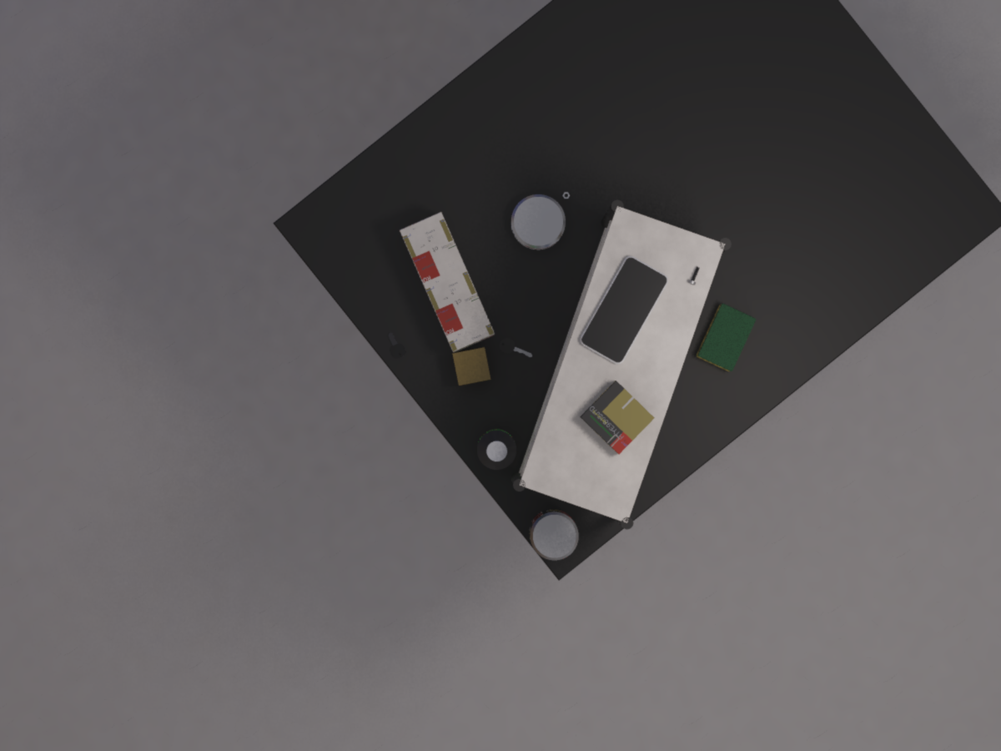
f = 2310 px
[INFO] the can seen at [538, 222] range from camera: 11.8 ft
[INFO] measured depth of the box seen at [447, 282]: 11.7 ft
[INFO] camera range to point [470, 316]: 11.7 ft
